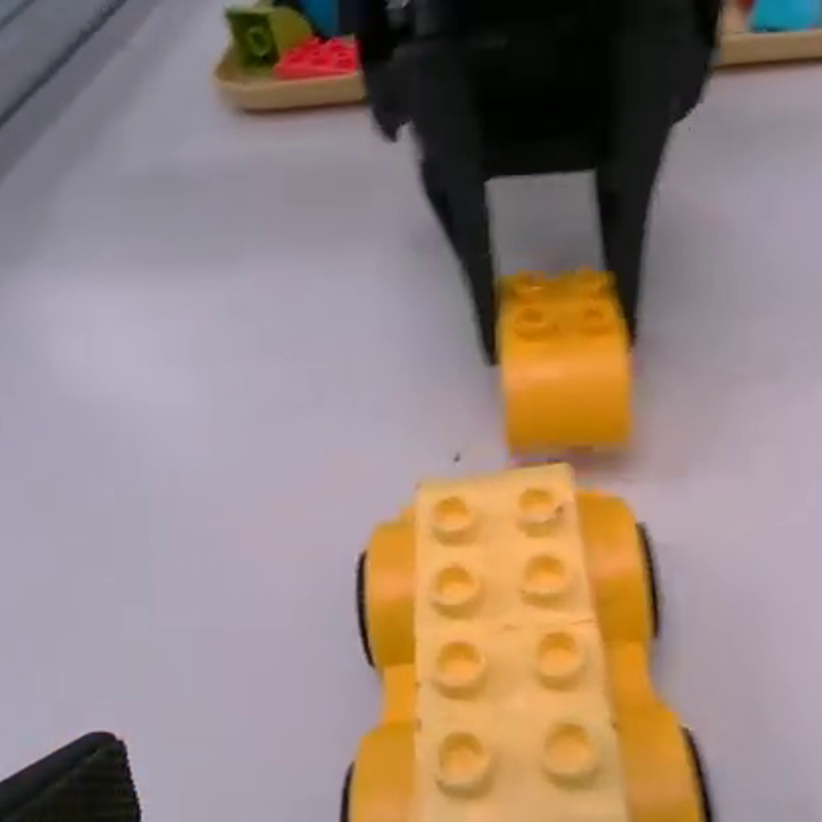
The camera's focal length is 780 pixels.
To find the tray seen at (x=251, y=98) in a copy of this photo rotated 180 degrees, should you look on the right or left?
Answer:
right
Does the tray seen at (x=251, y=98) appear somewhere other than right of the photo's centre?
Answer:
yes
